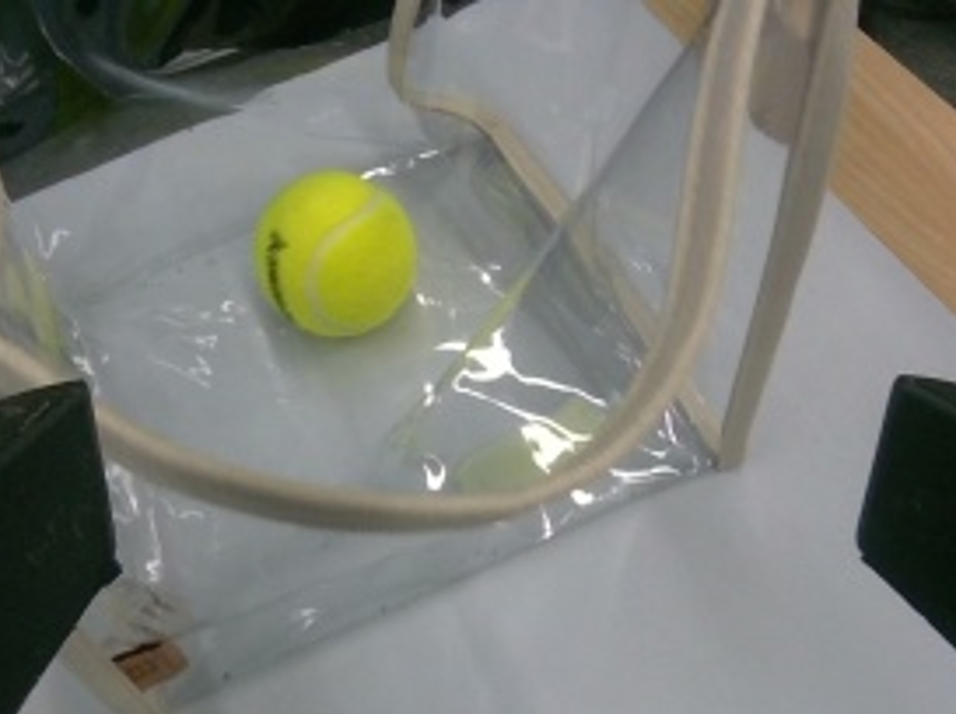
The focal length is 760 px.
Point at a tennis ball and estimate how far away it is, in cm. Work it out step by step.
Location: (334, 236)
Opposite edges: (336, 173), (336, 334)
Size in pixels = 334 - 173 = 161 px
Actual size ≈ 6.5 cm
Depth = focal length × actual size / size in pixels = 760 × 6.5 / 161 = 30.7 cm
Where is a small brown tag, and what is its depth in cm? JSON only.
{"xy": [148, 663], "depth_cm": 25.0}
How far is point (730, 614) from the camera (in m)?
0.277
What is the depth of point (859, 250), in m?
0.335
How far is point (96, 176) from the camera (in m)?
0.403
